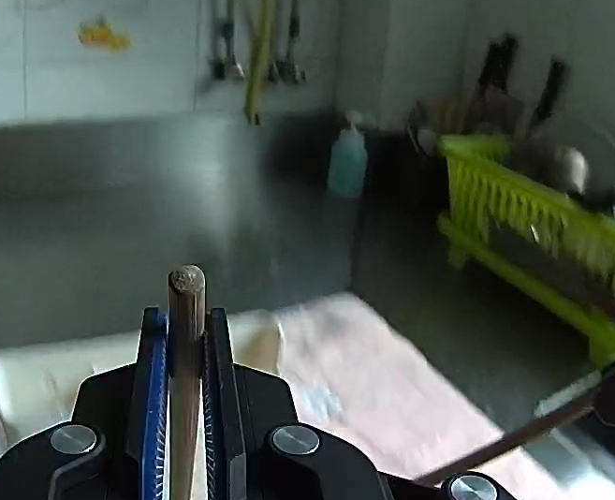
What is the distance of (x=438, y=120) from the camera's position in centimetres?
115.1

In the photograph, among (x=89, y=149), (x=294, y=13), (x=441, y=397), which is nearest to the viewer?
(x=441, y=397)

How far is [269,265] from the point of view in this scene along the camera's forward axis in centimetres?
83.3

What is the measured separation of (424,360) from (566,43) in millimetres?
700

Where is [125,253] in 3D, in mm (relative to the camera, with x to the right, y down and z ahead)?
(-259, 7, 801)

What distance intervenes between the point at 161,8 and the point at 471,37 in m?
0.659

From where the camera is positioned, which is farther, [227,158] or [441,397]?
[227,158]

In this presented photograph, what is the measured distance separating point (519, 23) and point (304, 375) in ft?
2.805

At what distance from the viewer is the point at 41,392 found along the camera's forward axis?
0.318 metres

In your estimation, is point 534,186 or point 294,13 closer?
point 534,186

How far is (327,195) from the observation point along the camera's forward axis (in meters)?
1.131

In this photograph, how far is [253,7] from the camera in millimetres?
1060

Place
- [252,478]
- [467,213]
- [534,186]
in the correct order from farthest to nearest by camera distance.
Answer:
1. [467,213]
2. [534,186]
3. [252,478]

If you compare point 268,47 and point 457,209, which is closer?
point 457,209

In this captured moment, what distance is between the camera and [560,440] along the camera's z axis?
556mm

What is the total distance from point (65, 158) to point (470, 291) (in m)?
0.739

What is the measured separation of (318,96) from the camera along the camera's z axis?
1223 millimetres

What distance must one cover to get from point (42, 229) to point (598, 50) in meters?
1.012

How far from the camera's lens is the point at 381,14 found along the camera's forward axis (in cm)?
107.7

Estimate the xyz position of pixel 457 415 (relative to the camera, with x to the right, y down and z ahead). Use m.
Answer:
(0.156, 0.168, 0.559)

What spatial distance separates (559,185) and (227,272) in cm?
49.6

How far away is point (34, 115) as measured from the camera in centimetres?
94.0

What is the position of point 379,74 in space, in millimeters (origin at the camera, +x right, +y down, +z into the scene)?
(152, -345, 1118)
